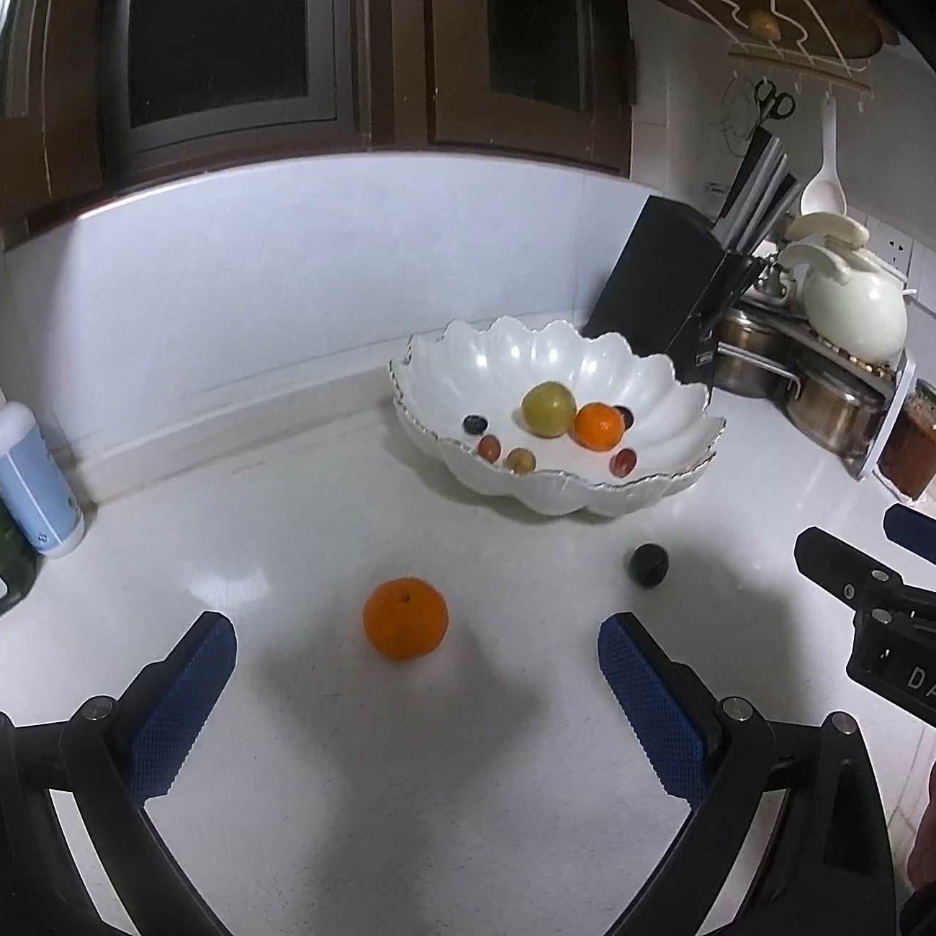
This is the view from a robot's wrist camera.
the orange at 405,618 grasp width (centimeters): 4.6
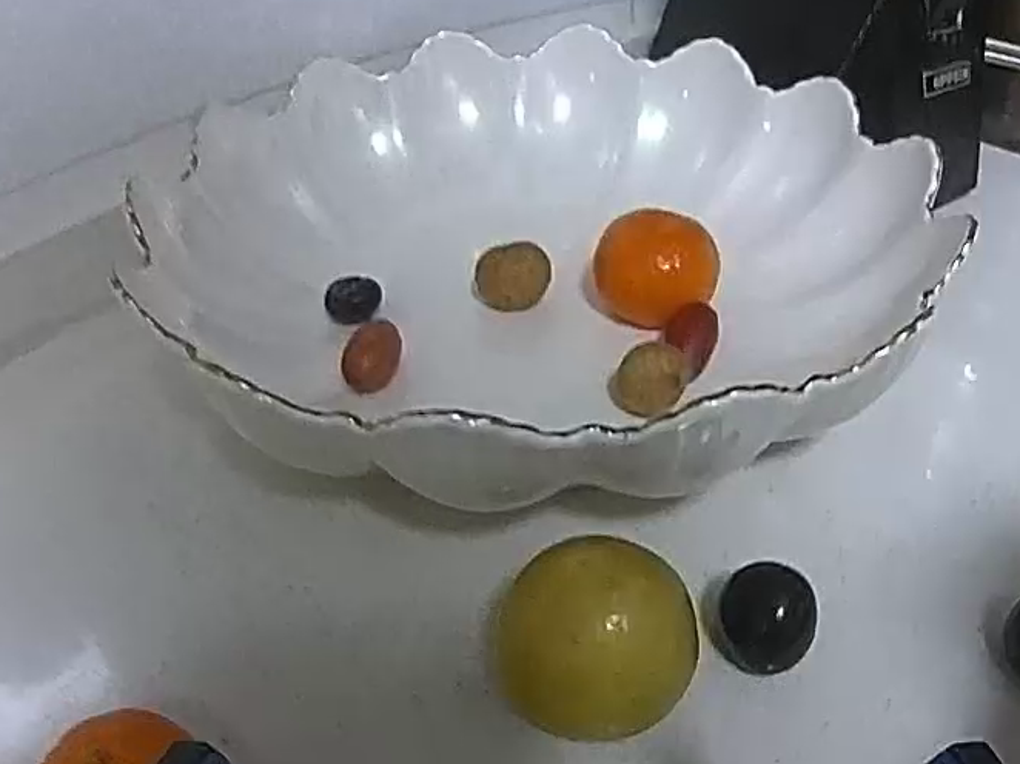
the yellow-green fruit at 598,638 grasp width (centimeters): 4.9
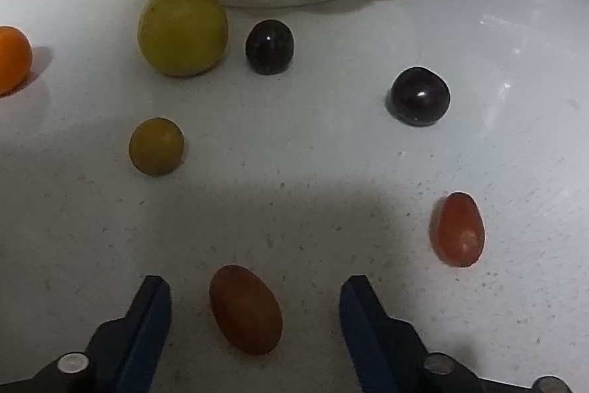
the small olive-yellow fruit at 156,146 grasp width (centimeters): 2.4
